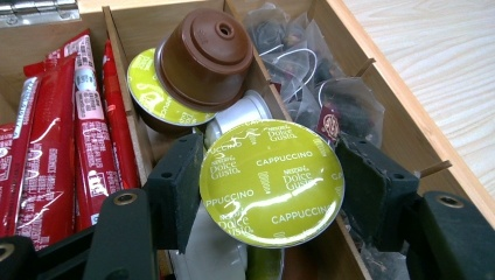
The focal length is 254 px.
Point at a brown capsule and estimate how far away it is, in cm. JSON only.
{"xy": [204, 57], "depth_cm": 11.7}
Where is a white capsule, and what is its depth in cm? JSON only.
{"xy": [243, 110], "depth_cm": 14.3}
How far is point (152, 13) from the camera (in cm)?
15.1
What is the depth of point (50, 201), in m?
0.088
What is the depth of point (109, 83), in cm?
13.2
